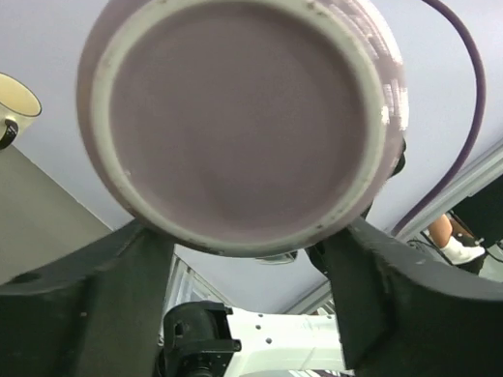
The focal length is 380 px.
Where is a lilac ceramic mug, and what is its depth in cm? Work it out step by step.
Location: (243, 99)
Edge pixels: (77, 99), (405, 99)
Size in pixels = 405 − 77 = 328 px
Physical size ≈ 7.8 cm
Distance from the camera = focal length × physical size ÷ size in pixels = 380 × 7.8 ÷ 328 = 9.0 cm
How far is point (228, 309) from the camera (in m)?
0.44
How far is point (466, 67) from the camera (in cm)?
66.0
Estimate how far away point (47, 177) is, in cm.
62.0
